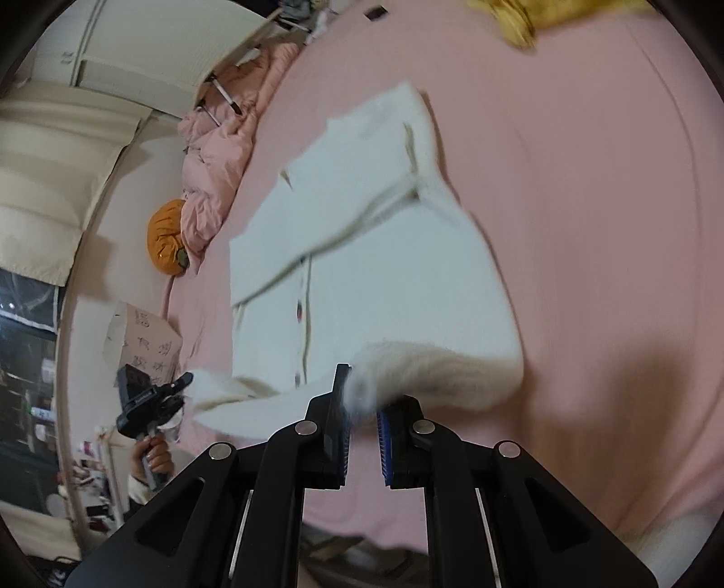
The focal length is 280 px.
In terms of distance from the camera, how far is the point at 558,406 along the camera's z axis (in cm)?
14.5

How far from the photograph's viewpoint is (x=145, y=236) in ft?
3.619

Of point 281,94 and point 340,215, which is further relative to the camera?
point 281,94

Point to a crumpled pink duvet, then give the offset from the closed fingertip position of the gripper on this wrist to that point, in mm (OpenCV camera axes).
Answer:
(221, 149), offset (-461, -546, 606)

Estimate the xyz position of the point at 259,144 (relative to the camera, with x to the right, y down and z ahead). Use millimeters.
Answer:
(-319, -504, 738)

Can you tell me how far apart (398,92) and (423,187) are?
0.166 meters

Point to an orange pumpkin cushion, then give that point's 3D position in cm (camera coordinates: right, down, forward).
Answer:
(164, 240), at (-79.9, -25.9, 91.2)

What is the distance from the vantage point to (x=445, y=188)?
0.756 feet

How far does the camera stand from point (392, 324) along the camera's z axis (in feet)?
0.832

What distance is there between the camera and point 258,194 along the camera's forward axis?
613 mm

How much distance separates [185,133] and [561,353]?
63.52 inches

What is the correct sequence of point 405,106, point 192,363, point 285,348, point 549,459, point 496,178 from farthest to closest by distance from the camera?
point 192,363, point 285,348, point 405,106, point 496,178, point 549,459

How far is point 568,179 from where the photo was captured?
0.162 metres

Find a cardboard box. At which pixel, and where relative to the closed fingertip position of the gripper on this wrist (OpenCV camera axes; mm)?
[140, 344], offset (-777, 106, 616)

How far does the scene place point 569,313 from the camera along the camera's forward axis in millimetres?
153

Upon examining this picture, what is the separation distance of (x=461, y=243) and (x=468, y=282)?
1.38 inches

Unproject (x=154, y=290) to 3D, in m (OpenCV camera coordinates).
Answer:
(-1.022, -0.066, 1.105)

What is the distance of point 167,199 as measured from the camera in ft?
4.051

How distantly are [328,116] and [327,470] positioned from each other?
22.80 inches

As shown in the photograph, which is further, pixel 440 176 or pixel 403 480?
pixel 440 176
